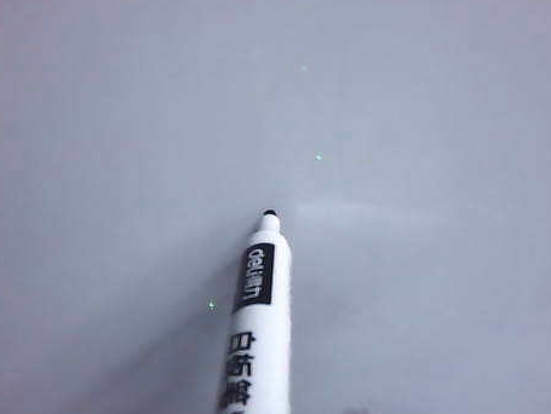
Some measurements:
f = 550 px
Q1. depth of the point at (299, 277)
Use inches.
A1. Approx. 6.8 inches

Q2. How far is the point at (274, 160) from where the picture was taken (inches)?
A2. Approx. 6.8 inches

Q3. Let me know the depth of the point at (348, 293). Use inches.
A3. Approx. 6.7 inches

Q4. I'd like the distance from the camera to the point at (150, 300). Use inches.
A4. Approx. 7.6 inches

